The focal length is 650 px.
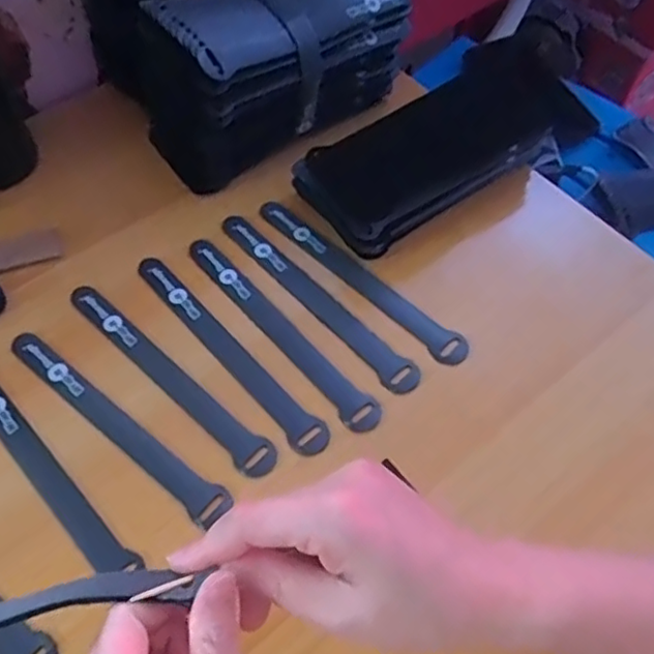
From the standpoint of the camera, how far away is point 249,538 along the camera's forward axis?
25.6cm

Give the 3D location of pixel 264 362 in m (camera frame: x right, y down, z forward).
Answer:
(-0.044, 0.025, 0.459)

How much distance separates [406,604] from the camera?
24.7 centimetres

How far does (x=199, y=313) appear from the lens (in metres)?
0.48

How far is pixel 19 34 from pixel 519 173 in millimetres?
477

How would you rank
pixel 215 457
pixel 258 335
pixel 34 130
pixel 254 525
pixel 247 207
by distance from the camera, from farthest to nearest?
1. pixel 34 130
2. pixel 247 207
3. pixel 258 335
4. pixel 215 457
5. pixel 254 525

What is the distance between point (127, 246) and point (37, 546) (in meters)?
0.23

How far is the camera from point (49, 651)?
1.180ft

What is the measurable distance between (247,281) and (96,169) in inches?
7.91

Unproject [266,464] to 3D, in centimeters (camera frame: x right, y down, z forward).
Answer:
(-3.9, 8.8, 42.0)

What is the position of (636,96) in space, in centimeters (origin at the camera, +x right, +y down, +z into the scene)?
(63.7, -47.3, 133.7)

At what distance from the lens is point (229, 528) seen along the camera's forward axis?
0.840 feet

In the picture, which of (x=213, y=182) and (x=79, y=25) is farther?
(x=79, y=25)

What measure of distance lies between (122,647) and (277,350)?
0.25m

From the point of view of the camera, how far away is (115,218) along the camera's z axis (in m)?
0.54

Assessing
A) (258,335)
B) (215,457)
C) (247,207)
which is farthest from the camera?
(247,207)

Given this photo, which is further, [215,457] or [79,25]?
[79,25]

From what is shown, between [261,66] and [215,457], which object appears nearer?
[215,457]

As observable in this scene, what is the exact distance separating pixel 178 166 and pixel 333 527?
411 millimetres

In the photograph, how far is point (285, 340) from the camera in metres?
0.47

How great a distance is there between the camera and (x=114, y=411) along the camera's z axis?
440mm

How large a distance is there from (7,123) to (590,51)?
1.12 metres

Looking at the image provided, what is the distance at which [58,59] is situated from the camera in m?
0.63
